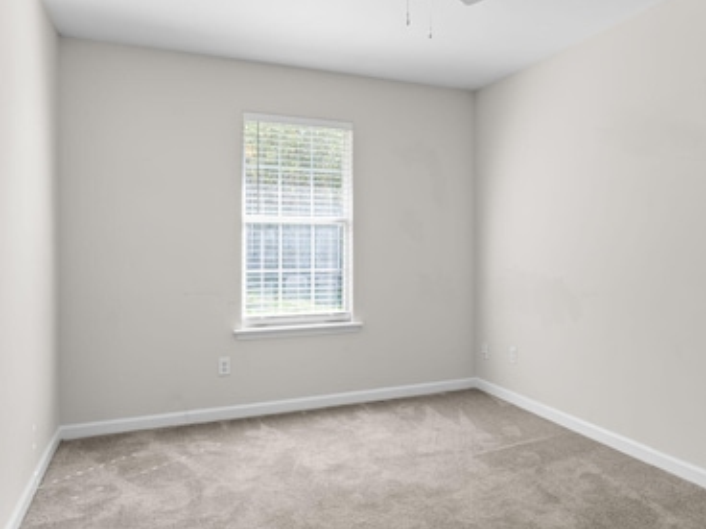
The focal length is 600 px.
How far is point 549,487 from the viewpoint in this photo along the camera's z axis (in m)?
3.05

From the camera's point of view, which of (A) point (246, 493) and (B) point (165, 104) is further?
(B) point (165, 104)

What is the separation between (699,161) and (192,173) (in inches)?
128

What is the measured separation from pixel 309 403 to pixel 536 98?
2.83 metres

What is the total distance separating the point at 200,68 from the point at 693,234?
340cm

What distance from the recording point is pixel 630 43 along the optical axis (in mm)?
3337

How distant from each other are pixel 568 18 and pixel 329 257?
2448 mm

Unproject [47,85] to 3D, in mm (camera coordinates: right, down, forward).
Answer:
(-1730, -1039, 3663)

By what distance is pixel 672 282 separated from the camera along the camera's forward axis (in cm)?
311

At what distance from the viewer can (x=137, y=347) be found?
14.1ft

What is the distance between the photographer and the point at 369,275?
190 inches

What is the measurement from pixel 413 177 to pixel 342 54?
117 cm

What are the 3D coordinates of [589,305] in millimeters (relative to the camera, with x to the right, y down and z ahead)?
(1540, 266, 3761)

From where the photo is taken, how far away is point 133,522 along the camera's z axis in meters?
2.94

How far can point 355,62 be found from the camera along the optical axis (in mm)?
4377

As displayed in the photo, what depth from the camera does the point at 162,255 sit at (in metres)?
4.33

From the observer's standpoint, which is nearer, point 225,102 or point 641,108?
point 641,108

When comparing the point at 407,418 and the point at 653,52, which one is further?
the point at 407,418

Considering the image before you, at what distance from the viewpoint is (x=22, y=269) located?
300 centimetres

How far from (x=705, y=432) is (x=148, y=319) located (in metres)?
3.48

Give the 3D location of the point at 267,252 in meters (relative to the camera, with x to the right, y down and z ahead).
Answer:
(-0.61, -0.10, 4.59)
